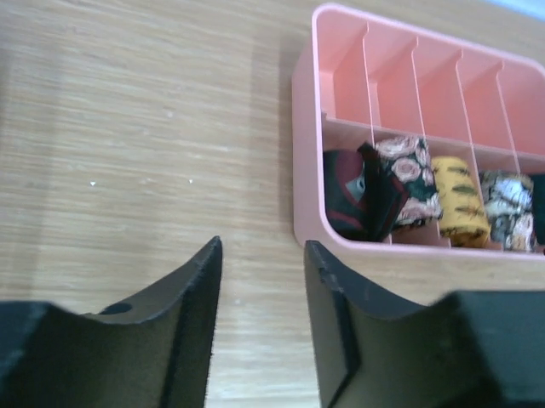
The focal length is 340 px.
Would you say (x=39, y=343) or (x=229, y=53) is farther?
(x=229, y=53)

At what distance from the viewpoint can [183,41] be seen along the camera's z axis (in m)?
0.353

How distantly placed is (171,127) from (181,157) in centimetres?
3.2

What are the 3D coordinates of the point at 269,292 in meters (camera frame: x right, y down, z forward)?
(-0.003, 0.079, 0.303)

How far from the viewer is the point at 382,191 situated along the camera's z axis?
27.5cm

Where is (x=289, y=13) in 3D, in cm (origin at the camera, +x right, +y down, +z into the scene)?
(2.1, -23.9, 41.0)

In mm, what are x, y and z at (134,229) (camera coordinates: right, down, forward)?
(-118, 20, 285)

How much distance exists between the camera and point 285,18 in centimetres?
40.5

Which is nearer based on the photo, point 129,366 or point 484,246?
point 129,366

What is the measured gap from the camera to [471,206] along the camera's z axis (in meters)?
0.296

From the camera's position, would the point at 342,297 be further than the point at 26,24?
No

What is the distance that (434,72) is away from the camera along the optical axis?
1.299 ft

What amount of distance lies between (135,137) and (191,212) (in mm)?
87

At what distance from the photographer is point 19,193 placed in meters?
0.266

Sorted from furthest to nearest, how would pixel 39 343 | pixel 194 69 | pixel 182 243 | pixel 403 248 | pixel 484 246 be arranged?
pixel 194 69 → pixel 484 246 → pixel 182 243 → pixel 403 248 → pixel 39 343

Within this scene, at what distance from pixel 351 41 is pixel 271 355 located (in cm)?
32.4

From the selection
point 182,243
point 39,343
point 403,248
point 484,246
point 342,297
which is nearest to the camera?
point 39,343

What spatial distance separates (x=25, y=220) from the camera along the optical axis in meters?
0.262

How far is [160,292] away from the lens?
0.084 meters

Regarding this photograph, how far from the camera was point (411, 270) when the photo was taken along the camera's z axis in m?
0.354

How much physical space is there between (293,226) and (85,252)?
0.183 m

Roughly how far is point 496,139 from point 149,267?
1.280 feet

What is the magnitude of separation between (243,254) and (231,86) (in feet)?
0.589
